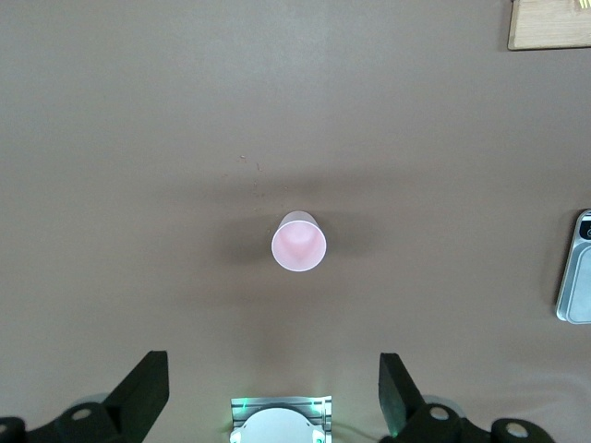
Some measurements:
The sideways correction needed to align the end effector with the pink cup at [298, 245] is 1.0 centimeters right.
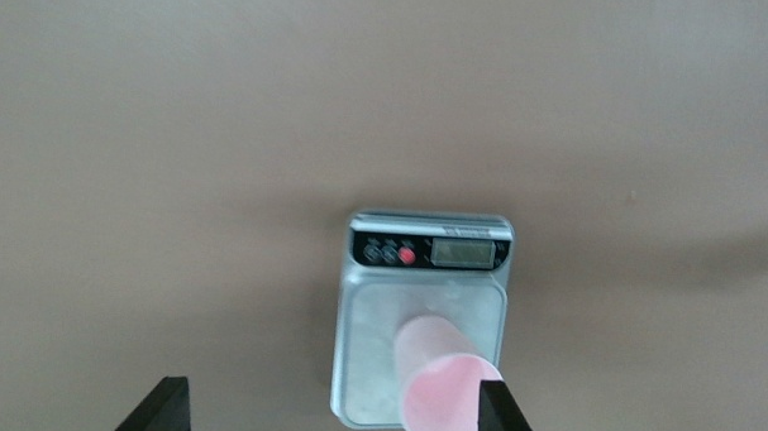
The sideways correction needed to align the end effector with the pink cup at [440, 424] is 6.3 centimeters right.
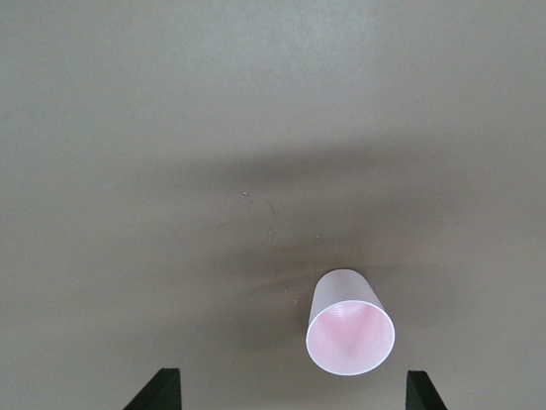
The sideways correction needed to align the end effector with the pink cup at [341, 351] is 3.1 centimeters right.
